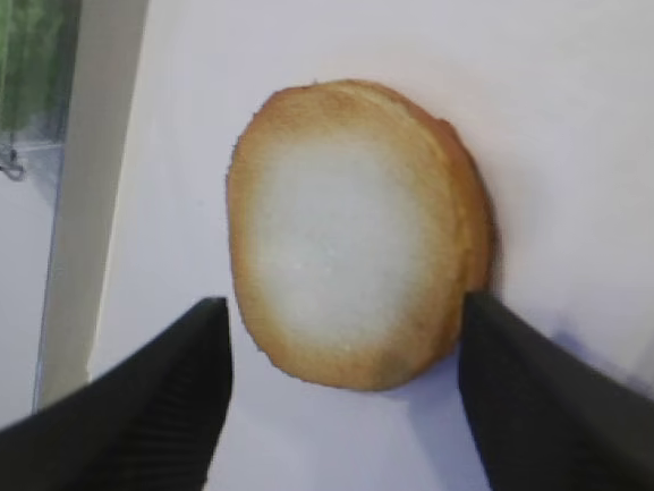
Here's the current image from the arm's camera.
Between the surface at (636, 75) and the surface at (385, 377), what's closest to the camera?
the surface at (636, 75)
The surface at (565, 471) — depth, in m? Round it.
0.07 m
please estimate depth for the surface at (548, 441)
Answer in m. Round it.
0.08 m
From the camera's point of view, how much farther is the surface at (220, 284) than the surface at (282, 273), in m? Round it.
0.05 m
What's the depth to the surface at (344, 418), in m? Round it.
0.20 m
